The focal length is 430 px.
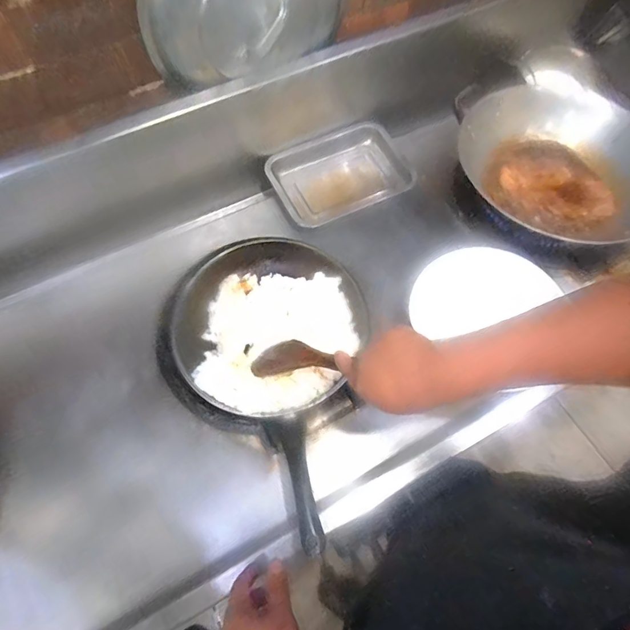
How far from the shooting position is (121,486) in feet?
2.044

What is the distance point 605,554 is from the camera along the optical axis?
415mm

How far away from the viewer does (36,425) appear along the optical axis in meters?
0.636

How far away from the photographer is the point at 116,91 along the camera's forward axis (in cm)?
65.6

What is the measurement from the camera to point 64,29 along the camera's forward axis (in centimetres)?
57.0

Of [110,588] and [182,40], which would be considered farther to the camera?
[182,40]

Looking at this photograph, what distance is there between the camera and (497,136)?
0.818m

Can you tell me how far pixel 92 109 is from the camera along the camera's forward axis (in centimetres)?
66.2

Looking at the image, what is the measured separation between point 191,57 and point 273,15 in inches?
5.44

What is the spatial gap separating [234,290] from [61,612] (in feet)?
1.597

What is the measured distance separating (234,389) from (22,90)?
50.5 centimetres

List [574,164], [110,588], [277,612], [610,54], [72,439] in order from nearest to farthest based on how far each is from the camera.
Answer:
[277,612] < [110,588] < [72,439] < [574,164] < [610,54]

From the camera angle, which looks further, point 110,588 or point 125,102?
point 125,102

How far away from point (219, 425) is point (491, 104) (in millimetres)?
757

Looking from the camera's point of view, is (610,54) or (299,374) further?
(610,54)

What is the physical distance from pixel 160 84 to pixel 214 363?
1.432 feet

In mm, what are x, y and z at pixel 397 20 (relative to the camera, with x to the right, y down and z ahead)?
(146, -523, 770)

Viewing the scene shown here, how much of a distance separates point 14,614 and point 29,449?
8.05 inches

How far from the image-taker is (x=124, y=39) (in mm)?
603

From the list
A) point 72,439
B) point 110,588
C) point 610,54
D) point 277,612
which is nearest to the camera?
point 277,612

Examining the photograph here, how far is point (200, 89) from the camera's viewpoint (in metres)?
0.709

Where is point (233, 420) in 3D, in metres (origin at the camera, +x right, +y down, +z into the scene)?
(-0.121, 0.156, 0.639)

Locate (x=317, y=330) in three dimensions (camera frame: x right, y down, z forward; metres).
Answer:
(0.004, 0.024, 0.701)
